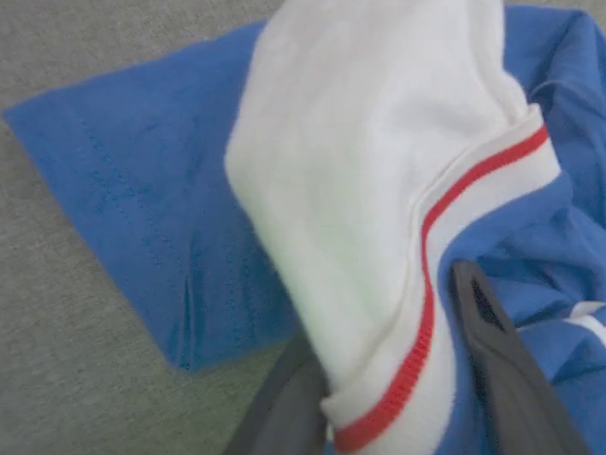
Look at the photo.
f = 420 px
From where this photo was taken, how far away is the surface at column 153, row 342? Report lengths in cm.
13.4 cm

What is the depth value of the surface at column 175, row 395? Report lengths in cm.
13.0 cm

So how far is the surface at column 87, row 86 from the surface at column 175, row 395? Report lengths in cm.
10.0 cm

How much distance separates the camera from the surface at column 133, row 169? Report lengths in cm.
14.4 cm

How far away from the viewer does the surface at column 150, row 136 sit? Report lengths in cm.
14.7 cm

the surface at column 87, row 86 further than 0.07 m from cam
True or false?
True

